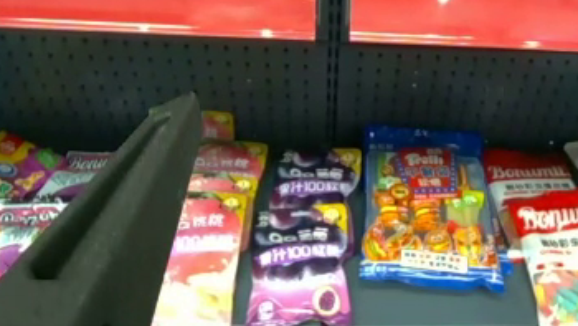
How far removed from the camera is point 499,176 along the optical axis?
2.249 feet

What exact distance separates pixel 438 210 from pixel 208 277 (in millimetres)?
272

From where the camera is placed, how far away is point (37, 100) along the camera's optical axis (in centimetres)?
75.6

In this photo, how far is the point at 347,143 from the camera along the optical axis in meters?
0.764

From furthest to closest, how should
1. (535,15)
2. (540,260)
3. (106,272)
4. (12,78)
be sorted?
(12,78) → (540,260) → (535,15) → (106,272)

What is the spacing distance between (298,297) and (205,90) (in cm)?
29.7

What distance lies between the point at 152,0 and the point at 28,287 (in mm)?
237

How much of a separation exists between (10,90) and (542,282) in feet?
2.299

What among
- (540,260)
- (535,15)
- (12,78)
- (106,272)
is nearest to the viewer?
(106,272)

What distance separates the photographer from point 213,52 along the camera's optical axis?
0.676 meters

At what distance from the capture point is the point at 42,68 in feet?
2.361

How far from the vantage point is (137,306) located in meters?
0.095

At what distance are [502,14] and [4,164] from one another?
0.679 meters

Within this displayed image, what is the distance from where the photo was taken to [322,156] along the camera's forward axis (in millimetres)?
720

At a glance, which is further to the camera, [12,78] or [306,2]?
[12,78]

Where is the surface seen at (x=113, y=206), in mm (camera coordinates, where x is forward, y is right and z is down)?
(95, -28, 7)

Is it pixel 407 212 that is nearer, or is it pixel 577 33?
pixel 577 33

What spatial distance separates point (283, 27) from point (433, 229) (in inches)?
15.63

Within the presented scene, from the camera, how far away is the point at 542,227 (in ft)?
1.968

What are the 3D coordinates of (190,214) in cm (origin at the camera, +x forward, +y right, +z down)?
(63.6, -10.8, 5.8)

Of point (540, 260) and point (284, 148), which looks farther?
point (284, 148)

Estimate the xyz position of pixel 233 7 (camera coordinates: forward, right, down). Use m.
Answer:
(0.288, -0.028, -0.082)

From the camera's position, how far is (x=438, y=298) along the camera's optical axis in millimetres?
585
